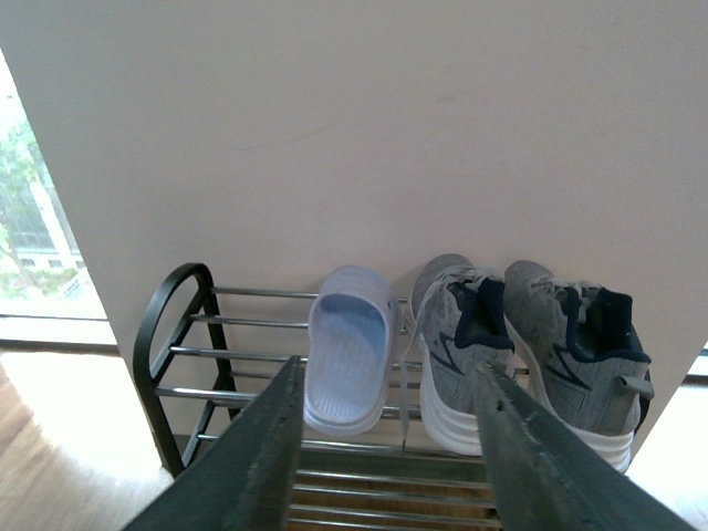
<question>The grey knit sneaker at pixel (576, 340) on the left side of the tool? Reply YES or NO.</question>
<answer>NO.</answer>
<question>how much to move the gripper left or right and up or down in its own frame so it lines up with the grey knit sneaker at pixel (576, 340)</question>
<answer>Right: 17.4 centimetres, then down: 15.9 centimetres.</answer>
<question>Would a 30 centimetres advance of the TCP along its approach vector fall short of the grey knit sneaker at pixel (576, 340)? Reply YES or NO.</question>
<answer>NO.</answer>
